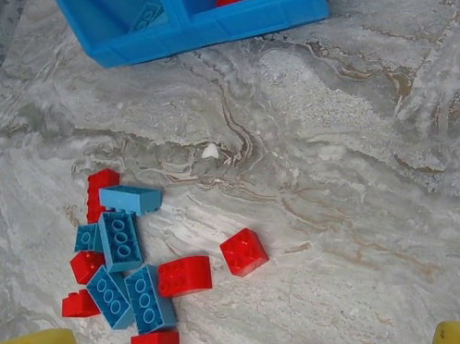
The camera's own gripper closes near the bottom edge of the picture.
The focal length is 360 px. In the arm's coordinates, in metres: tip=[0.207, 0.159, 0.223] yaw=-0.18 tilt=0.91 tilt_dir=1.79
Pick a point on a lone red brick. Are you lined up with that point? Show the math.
Lone red brick: at (243, 251)
Going straight down, the gripper lands at: (382, 341)
Gap right in the picture ≈ -0.101 m
Gap up in the picture ≈ 0.076 m
Picture right, in the arm's axes = (cos(yaw), sin(yaw)) = (cos(-0.18), sin(-0.18)) = (0.984, -0.179)
Picture up, in the arm's axes = (-sin(yaw), cos(yaw)) = (0.179, 0.984)
Move = gap right * picture right + gap up * picture up = -0.101 * (0.984, -0.179) + 0.076 * (0.179, 0.984) = (-0.086, 0.093) m
New position = tip + move = (0.207, 0.159) + (-0.086, 0.093) = (0.121, 0.252) m
Distance to move = sqrt((-0.086)^2 + 0.093^2) = 0.127 m
Lined up (within 0.02 m)? 0.127 >= 0.02, so no
